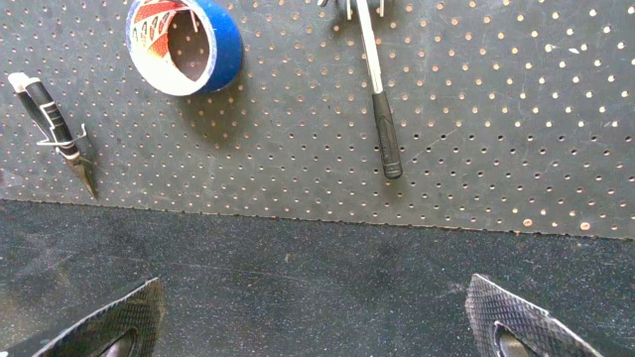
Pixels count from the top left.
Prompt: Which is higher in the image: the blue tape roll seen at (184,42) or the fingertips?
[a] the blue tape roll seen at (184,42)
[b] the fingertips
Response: a

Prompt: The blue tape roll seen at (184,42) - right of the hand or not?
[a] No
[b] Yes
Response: a

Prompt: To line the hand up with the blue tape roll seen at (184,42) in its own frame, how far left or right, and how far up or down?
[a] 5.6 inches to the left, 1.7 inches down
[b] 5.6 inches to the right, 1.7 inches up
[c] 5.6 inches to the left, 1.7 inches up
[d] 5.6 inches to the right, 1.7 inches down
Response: c

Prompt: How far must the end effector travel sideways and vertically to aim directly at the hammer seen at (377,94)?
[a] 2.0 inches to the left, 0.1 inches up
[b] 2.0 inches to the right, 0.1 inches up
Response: b

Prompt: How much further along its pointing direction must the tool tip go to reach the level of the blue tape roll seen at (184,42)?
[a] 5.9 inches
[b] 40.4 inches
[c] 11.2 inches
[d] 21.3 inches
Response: c

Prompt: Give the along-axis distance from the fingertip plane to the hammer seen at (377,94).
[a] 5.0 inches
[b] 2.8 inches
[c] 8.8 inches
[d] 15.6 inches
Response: c

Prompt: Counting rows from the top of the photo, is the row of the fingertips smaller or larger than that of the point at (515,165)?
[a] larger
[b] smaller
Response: a

